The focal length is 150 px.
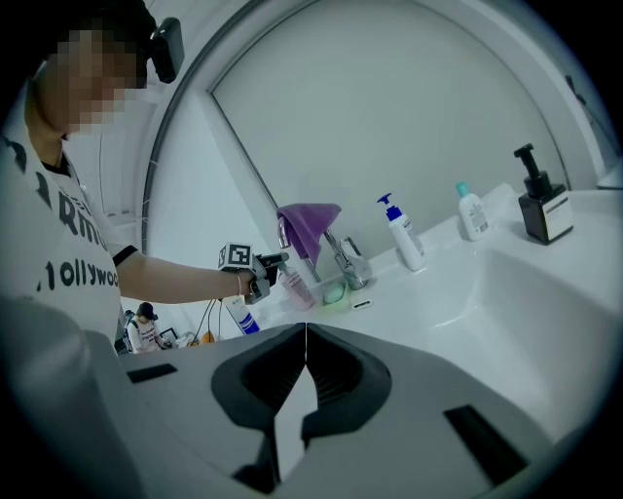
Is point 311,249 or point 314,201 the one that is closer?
point 311,249

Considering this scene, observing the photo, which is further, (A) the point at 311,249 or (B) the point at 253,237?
(B) the point at 253,237

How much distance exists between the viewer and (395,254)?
0.346 m

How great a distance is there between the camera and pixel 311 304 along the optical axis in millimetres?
418

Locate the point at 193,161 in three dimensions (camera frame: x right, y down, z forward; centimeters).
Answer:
(-70.0, -56.1, 67.3)

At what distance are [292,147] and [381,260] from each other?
61.2 cm

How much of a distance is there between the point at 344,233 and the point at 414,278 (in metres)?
0.370

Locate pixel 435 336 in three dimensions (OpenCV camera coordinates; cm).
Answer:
(14.9, 9.8, 12.5)

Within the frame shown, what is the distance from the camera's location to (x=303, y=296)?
412 millimetres

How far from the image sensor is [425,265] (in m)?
0.257

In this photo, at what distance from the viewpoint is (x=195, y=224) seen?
30.52 inches

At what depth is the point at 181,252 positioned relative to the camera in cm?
98.5

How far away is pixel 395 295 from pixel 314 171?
0.557 metres

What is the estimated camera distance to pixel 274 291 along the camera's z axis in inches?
22.94

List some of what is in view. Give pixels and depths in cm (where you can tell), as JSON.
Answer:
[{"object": "green soap dish", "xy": [335, 289], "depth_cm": 36.8}, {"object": "pink bottle", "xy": [295, 286], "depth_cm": 41.0}, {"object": "chrome tap", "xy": [341, 256]}, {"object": "black dispenser", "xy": [540, 200]}]

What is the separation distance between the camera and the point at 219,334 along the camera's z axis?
1031 millimetres

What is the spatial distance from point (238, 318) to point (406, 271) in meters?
0.505

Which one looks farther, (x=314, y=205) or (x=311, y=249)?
(x=314, y=205)
